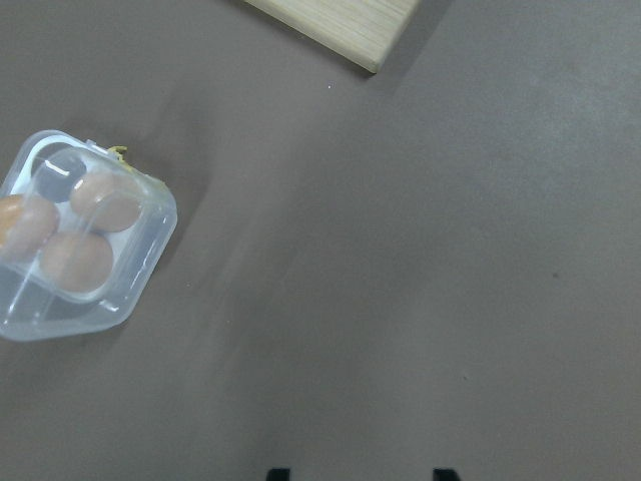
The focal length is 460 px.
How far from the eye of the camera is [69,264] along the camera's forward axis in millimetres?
295

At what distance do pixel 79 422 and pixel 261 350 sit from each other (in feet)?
0.491

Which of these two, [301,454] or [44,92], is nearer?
[301,454]

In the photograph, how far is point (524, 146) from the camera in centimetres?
33.1

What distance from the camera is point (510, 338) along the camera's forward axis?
32.4cm

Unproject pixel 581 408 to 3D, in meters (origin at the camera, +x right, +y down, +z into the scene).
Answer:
(0.178, 0.116, 0.317)

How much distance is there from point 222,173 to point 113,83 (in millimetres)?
114

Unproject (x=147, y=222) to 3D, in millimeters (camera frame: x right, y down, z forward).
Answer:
(-121, -11, 323)

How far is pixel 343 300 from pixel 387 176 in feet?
0.313

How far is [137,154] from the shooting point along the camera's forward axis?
1.164 ft

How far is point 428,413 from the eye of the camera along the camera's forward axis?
326mm

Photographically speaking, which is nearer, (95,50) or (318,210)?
(318,210)

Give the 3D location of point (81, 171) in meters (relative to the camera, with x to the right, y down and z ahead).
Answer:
(-0.169, -0.047, 0.326)

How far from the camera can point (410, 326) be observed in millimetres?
331

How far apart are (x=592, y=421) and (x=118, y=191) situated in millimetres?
354

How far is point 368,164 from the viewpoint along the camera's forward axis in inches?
13.36

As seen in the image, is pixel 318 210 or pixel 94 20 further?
pixel 94 20

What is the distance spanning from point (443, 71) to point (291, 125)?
4.62 inches

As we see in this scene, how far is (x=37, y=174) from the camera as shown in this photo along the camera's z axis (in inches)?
12.93

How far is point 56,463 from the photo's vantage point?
347mm

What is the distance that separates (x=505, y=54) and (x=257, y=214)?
0.215 m
